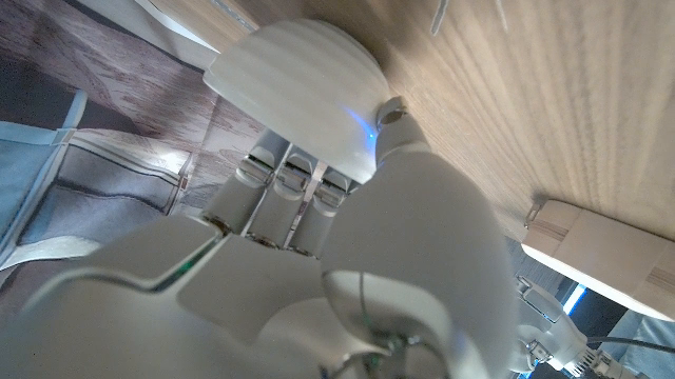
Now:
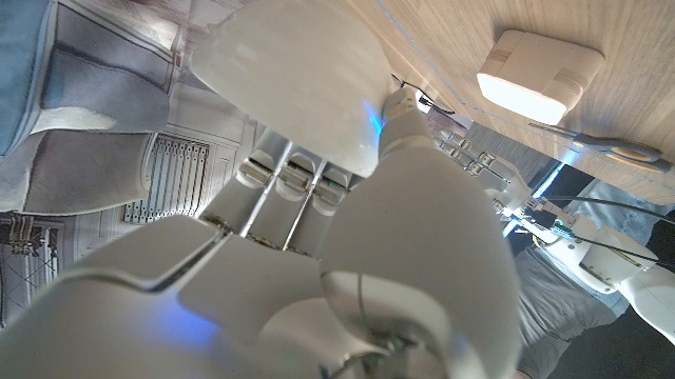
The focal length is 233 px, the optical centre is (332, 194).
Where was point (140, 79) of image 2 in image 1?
[140, 203]
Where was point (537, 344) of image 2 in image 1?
out of view
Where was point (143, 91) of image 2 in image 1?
[141, 214]
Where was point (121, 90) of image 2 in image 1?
[117, 214]
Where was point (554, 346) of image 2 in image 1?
out of view
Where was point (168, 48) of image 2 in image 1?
[175, 173]
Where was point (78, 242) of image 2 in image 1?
out of view
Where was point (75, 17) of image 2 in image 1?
[83, 155]
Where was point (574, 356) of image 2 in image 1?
out of view
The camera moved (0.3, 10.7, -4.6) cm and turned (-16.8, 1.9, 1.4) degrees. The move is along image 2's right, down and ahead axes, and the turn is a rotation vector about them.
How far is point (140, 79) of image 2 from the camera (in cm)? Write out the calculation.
Same point in image 1: (140, 203)
Lens distortion: small, but non-square pixels can throw off triangulation
Depth by eye ≈ 45.6 cm
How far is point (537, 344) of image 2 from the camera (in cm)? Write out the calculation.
Same point in image 1: out of view, so can't triangulate
Depth by eye ≈ 106.3 cm
